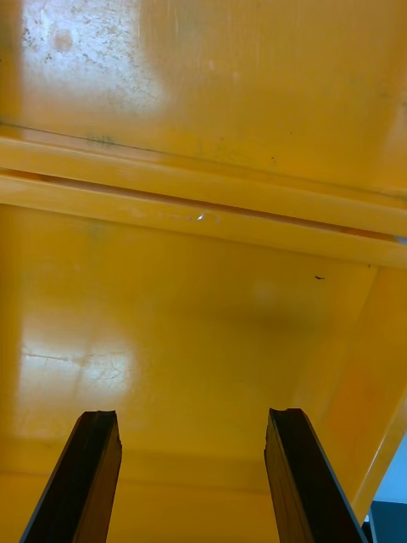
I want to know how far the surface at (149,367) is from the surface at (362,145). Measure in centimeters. Somewhere around 24 cm.
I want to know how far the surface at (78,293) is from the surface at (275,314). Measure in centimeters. Somewhere around 16 cm.
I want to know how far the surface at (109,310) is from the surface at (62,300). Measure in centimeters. Somewhere around 4 cm.
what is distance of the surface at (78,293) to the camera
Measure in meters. It's 0.26 m away.
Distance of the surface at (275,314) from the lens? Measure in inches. Roughly 11 in.
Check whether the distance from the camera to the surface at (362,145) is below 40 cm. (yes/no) Yes.
